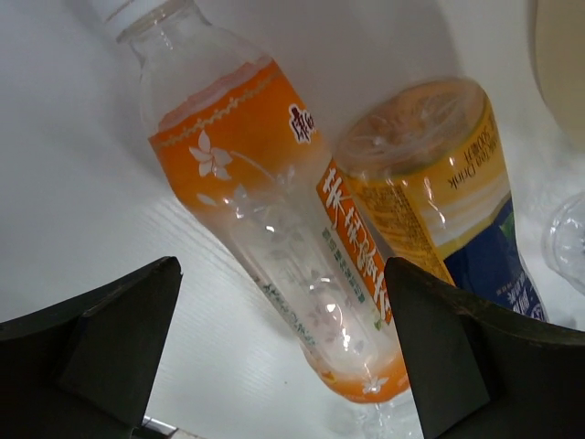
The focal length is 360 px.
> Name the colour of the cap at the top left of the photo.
White
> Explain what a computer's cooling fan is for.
A cooling fan moves air through the computer to carry heat away from its parts.
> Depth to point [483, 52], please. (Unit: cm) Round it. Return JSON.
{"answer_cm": 17}
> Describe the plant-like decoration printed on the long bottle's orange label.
Pale flowers
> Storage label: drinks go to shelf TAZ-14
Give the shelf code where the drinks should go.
The drinks should go to shelf TAZ-14.
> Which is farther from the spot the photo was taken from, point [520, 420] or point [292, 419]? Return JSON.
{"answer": "point [292, 419]"}
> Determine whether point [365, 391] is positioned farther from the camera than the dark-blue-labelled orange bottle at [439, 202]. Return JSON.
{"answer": true}
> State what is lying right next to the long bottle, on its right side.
A container with a yellow and dark blue label is lying next to the long bottle.
